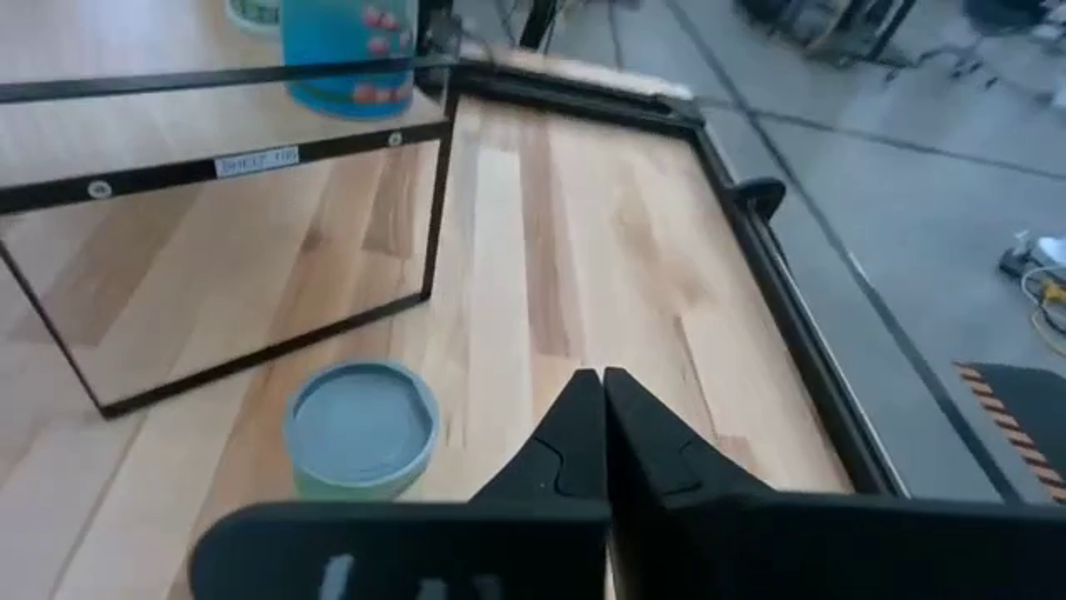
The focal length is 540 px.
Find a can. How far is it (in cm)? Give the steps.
Location: (362, 429)
Opposite edges: (285, 430), (437, 430)
Apparent size = 437 − 285 = 152 px
True size ≈ 6.3 cm
Distance from the camera = focal length × true size ÷ apparent size = 540 × 6.3 ÷ 152 = 22.4 cm
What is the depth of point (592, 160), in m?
0.609
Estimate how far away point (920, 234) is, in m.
2.606
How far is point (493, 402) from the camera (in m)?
0.357
